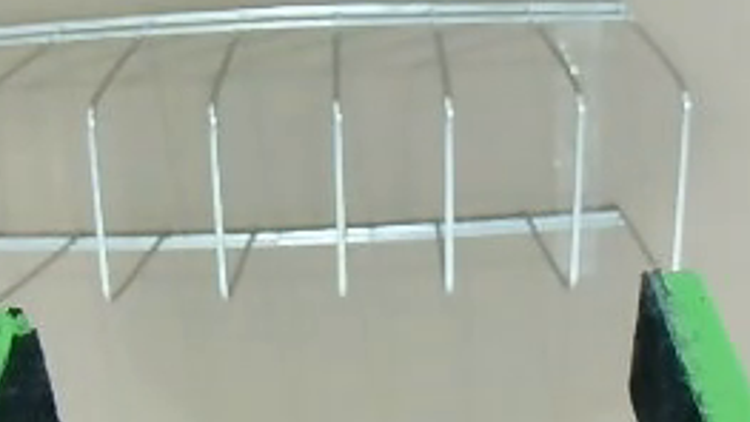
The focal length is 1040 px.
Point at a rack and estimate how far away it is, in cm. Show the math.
Location: (343, 132)
Endpoints: (232, 12), (239, 286)
Apparent span = √((239 - 232)² + (286 - 12)²) = 274 px
Real span ≈ 11.4 cm
Depth = focal length · real span / apparent span = 1040 · 11.4 / 274 = 43.3 cm
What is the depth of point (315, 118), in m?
0.408
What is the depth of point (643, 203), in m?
0.416
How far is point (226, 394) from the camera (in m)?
0.436
